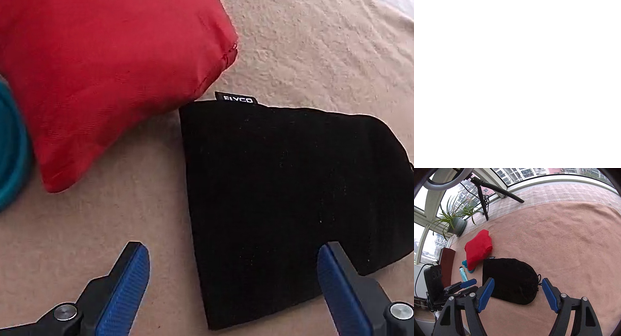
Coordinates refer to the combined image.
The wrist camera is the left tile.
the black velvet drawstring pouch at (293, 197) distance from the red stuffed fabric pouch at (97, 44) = 110 millimetres.
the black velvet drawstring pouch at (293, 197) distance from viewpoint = 152 millimetres.
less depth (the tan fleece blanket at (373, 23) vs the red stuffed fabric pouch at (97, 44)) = The red stuffed fabric pouch.
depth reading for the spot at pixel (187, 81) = 134 millimetres.
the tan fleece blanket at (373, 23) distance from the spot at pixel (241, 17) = 174 millimetres.
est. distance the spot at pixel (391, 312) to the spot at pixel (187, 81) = 114 millimetres.
